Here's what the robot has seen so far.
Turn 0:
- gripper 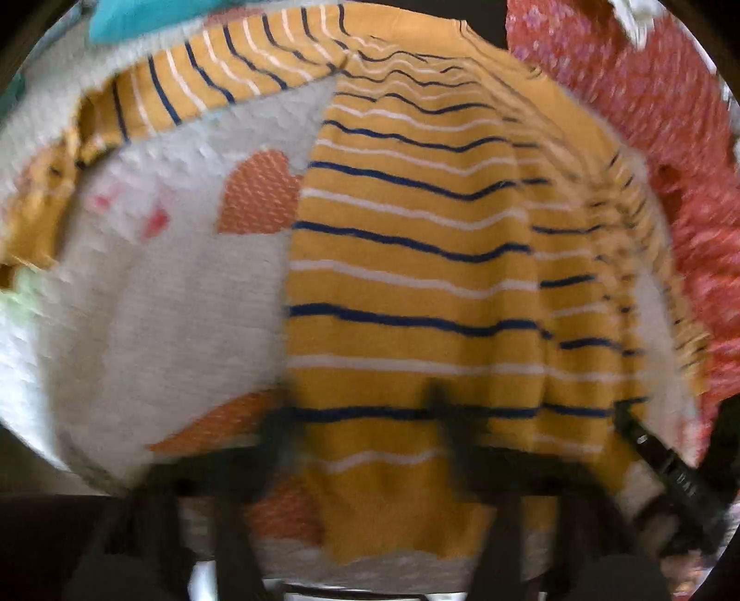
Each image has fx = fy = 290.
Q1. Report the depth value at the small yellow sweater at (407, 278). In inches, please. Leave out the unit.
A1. 5

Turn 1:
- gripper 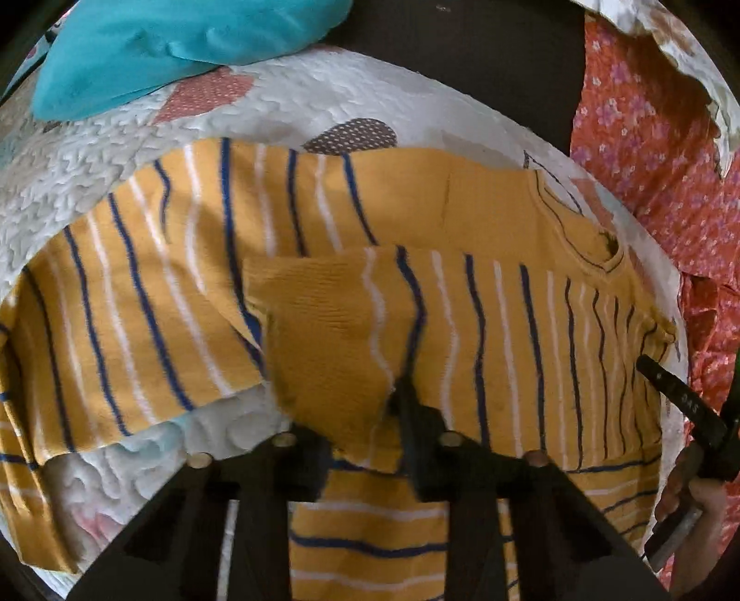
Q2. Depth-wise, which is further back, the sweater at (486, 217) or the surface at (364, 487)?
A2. sweater at (486, 217)

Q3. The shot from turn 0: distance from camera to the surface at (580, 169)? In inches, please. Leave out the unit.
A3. 7

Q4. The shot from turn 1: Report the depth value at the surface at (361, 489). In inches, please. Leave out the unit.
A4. 4

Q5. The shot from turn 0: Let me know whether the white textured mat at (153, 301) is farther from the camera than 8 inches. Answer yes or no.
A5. no

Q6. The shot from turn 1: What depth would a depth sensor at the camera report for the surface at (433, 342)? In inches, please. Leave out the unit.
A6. 5

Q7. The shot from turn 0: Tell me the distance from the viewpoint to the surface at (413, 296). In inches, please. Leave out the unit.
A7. 5

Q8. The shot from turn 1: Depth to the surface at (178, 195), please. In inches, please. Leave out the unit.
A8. 5

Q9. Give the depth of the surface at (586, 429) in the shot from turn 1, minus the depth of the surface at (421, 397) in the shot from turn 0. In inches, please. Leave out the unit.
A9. 1

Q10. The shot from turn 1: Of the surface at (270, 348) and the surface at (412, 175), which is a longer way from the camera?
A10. surface at (412, 175)

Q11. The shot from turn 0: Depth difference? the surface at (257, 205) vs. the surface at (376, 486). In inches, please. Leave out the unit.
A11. 2

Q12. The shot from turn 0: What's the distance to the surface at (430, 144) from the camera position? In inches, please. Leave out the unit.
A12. 6

